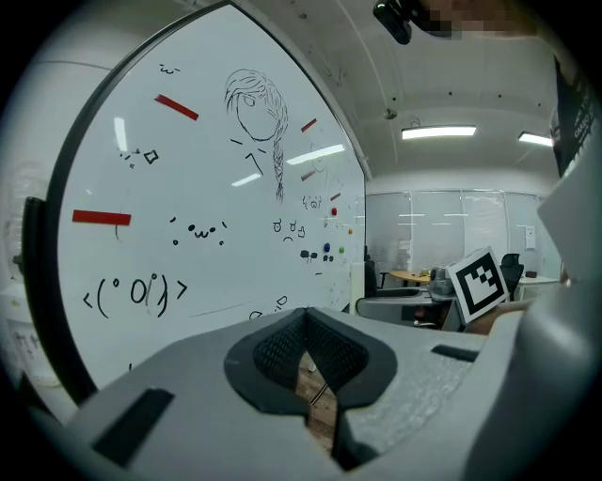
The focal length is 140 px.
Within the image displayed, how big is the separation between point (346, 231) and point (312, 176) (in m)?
0.33

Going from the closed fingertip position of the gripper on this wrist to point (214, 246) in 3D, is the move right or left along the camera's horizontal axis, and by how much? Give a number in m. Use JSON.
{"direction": "left", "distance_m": 0.121}

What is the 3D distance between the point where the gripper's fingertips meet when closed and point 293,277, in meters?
0.20

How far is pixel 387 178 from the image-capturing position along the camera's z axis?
275.4cm

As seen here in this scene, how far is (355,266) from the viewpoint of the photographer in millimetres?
198

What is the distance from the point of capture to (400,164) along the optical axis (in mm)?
2587

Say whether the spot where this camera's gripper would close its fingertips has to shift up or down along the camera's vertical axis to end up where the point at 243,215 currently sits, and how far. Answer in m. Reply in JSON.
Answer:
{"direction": "up", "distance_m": 0.089}

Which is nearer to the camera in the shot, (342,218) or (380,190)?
(342,218)

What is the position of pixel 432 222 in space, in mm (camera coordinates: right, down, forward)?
(2569, -342, 2225)

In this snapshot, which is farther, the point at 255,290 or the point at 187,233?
the point at 255,290

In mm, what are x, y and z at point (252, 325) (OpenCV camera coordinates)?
(-30, 52, 75)

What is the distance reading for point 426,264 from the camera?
224.4cm

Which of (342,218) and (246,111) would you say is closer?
(246,111)

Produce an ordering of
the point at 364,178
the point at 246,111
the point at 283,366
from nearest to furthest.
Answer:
the point at 283,366
the point at 246,111
the point at 364,178

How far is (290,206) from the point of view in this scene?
0.29 meters

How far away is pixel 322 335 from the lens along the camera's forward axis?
8.0 centimetres

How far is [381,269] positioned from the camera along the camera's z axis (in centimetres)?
273.3

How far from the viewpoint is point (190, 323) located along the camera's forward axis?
0.13 metres

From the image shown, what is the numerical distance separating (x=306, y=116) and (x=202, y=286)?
0.47m

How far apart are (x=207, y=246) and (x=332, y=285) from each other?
435 mm

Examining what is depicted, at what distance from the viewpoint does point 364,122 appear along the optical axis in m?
2.10

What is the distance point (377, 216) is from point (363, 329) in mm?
3248

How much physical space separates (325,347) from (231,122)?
29.0 cm

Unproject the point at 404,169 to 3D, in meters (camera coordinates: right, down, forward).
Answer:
(2.252, -1.537, 2.537)

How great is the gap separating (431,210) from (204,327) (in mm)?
3492

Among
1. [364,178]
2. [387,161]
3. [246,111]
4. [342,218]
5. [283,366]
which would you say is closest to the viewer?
[283,366]

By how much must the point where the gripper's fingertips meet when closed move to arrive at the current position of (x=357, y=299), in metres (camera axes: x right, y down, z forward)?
(0.071, 0.032, 0.076)
